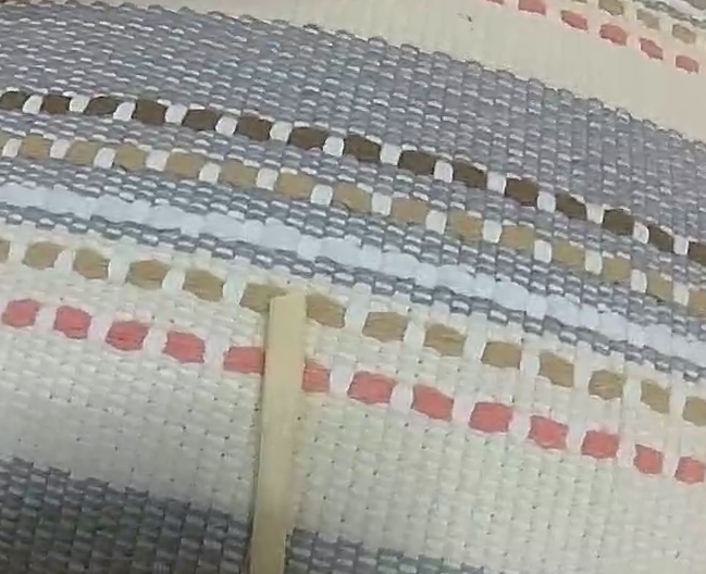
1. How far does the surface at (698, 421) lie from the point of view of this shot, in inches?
Approximately 5.7 inches.
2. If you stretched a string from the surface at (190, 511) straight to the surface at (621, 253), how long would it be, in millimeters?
It's about 117 millimeters.
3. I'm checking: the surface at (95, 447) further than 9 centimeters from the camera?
yes
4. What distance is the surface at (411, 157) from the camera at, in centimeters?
16.0 centimeters.
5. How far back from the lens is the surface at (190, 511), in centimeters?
12.4 centimeters, roughly.
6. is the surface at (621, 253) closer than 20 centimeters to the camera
yes
